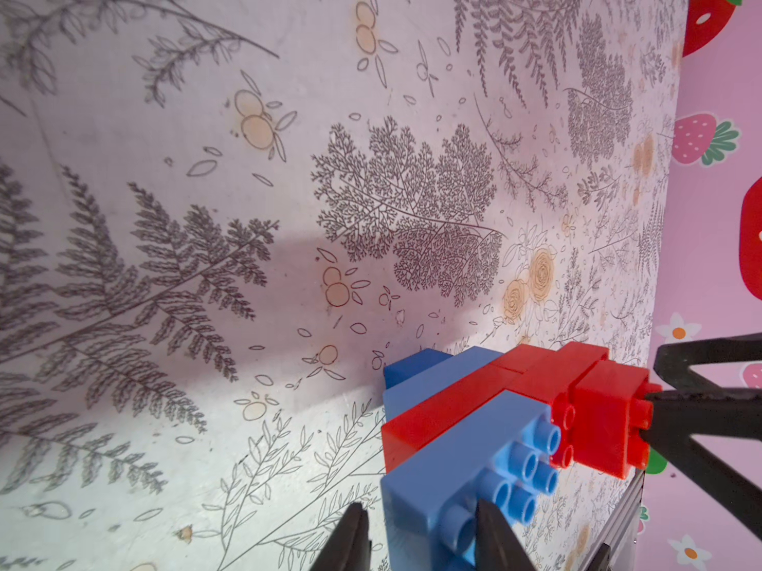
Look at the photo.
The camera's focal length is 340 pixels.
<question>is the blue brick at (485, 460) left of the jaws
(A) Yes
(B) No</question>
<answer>B</answer>
